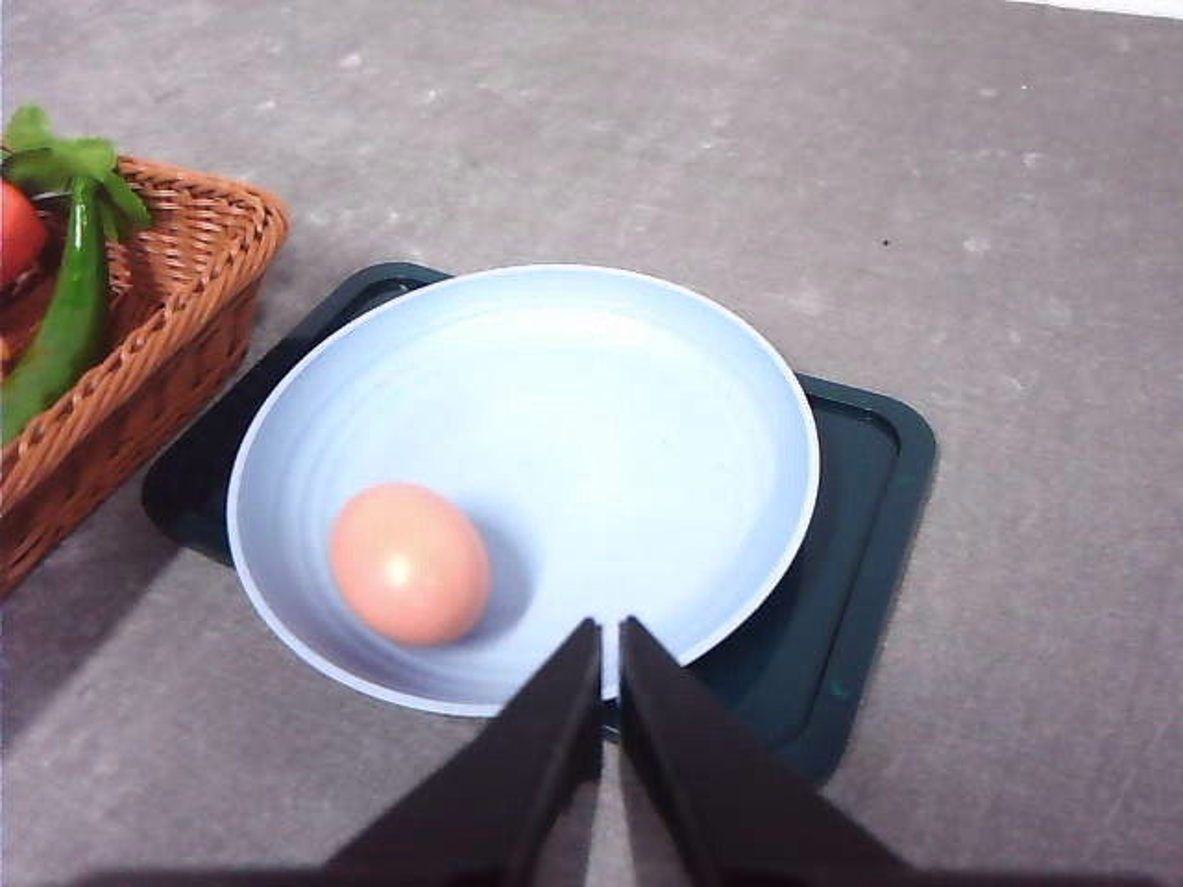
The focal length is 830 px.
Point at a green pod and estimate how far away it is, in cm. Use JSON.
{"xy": [63, 350], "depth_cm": 32.0}
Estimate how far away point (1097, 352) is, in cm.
34.2
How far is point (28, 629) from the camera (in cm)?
28.6
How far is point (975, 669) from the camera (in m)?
0.26
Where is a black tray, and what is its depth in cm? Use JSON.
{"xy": [790, 673], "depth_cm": 25.5}
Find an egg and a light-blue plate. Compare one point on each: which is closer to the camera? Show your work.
Egg: pixel (409, 558), depth ≈ 24.1 cm
Light-blue plate: pixel (621, 435), depth ≈ 31.6 cm
Depths: 24.1 < 31.6
Closer: egg
